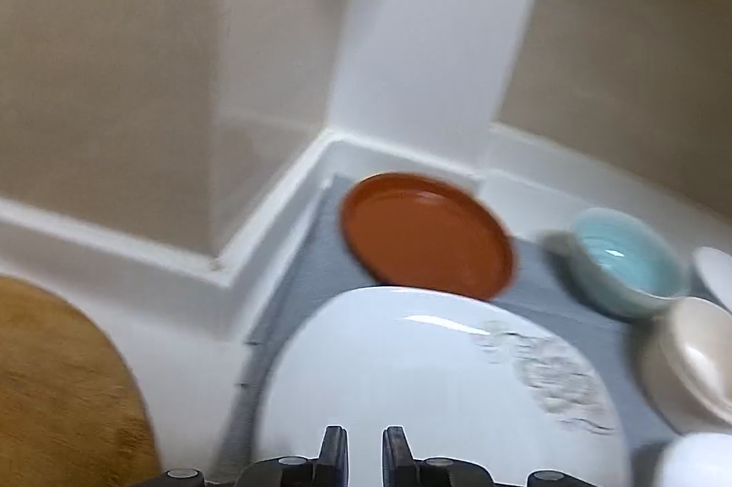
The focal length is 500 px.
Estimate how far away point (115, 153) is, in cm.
27.6
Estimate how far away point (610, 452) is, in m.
0.269
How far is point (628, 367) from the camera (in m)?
0.333
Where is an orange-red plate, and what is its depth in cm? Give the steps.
Position in the image: (414, 229)
Edges: (341, 218), (511, 247)
Size in the image = sqrt((511 - 341)^2 + (247 - 218)^2) = 172 px
Actual size: about 13.0 cm
Depth = focal length * actual size / size in the image = 500 * 13.0 / 172 = 37.8 cm
